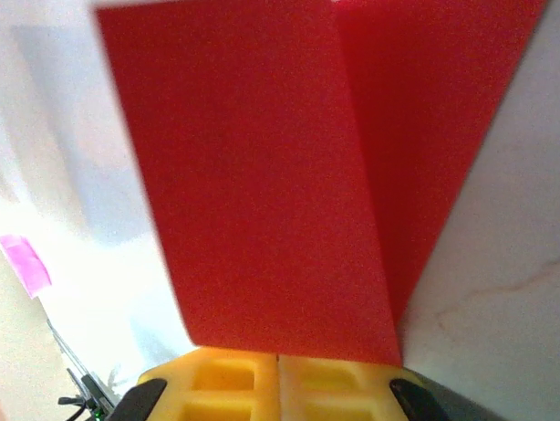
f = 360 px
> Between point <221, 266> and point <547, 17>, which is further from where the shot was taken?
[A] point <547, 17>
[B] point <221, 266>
[B] point <221, 266>
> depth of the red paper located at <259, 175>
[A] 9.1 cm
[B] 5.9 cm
[B] 5.9 cm
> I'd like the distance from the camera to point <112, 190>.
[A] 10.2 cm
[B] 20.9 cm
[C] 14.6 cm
[C] 14.6 cm
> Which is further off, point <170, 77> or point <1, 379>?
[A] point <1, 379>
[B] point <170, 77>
[A] point <1, 379>
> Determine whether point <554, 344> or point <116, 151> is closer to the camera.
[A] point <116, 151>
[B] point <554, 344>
[B] point <554, 344>
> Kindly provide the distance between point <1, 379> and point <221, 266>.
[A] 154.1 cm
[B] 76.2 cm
[B] 76.2 cm
